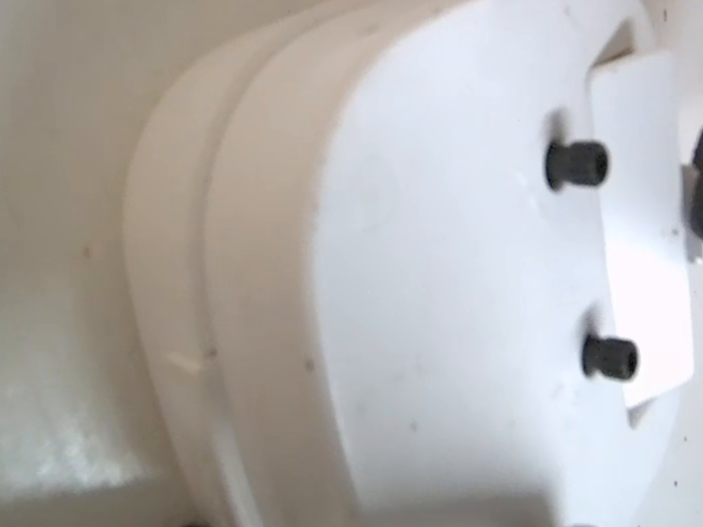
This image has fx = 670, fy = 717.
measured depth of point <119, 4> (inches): 3.1
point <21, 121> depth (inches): 3.0
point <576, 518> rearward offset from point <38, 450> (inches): 1.4
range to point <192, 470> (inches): 3.8
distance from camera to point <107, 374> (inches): 3.6
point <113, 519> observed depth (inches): 3.7
